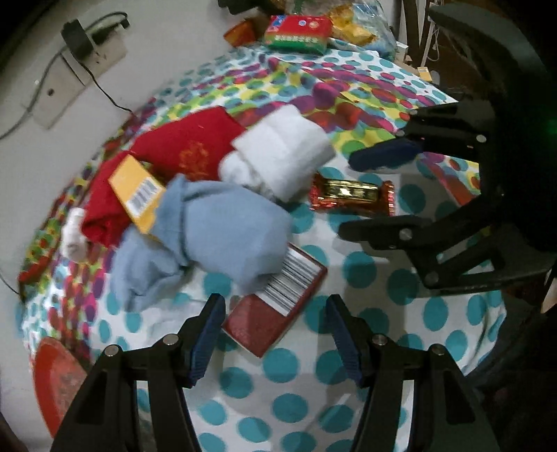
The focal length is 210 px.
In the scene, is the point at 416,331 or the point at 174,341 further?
the point at 416,331

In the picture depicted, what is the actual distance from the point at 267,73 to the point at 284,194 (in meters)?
0.236

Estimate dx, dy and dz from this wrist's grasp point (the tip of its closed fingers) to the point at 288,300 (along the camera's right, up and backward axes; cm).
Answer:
(0.7, 0.3, 2.3)

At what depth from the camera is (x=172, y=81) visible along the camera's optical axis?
27.2 cm

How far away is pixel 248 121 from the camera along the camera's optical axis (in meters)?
0.201

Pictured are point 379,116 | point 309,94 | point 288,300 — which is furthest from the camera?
point 309,94

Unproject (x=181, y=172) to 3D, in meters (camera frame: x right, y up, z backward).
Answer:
(-0.073, 0.053, -0.151)

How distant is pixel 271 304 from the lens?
10.8 cm

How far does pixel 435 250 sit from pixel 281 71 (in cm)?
27.6

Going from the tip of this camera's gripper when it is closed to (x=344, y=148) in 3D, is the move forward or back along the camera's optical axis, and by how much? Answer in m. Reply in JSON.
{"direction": "forward", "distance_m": 0.037}

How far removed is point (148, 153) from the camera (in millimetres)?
143

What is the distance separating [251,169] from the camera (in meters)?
0.124

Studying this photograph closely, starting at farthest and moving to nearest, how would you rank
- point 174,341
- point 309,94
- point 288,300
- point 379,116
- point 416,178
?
point 309,94
point 379,116
point 416,178
point 288,300
point 174,341

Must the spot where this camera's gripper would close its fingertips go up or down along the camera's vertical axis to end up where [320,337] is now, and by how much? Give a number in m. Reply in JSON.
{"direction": "down", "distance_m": 0.027}

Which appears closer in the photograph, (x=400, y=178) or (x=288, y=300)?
(x=288, y=300)

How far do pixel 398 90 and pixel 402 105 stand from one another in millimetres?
39

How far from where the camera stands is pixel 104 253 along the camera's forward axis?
0.580ft

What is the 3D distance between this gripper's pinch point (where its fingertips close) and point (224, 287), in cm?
3.8

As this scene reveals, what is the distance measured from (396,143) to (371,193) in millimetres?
42

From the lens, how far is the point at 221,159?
0.147m

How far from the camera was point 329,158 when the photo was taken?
12.6 cm

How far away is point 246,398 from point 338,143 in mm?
217

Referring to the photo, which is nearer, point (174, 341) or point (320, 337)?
point (174, 341)

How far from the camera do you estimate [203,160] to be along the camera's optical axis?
0.145 metres

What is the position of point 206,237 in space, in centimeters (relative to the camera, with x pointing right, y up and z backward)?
(-3.5, 0.1, -10.7)

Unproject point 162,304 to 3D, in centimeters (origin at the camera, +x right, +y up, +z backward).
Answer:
(-8.9, -5.1, -14.8)
